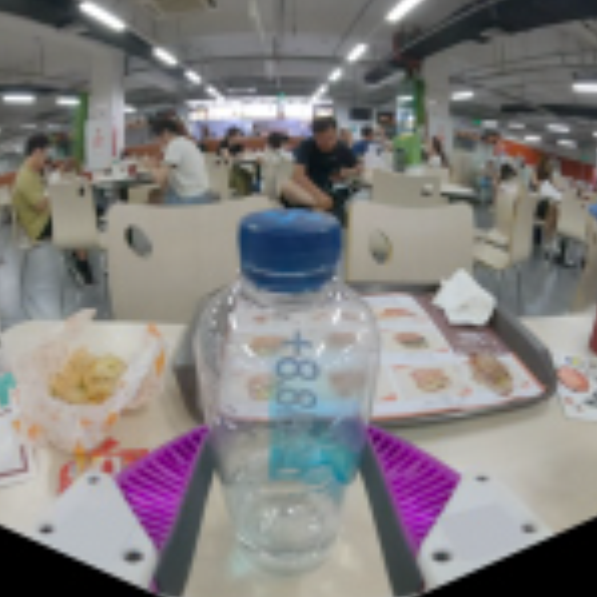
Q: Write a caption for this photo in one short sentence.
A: A gripper reaches for a clear bottle on a cafeteria table.
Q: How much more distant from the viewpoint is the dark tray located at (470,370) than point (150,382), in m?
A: 0.056
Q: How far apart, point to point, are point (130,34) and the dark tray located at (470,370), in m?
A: 5.427
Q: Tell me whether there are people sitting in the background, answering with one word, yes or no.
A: Yes
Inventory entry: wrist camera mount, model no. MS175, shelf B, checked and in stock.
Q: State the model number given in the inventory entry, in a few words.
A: MS175
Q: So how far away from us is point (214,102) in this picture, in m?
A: 7.053
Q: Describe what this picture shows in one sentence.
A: A clear plastic bottle with a blue cap stands between purple gripper fingers on a table with a tray and some food, in a busy dining hall.
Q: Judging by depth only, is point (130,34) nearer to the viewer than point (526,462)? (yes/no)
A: no
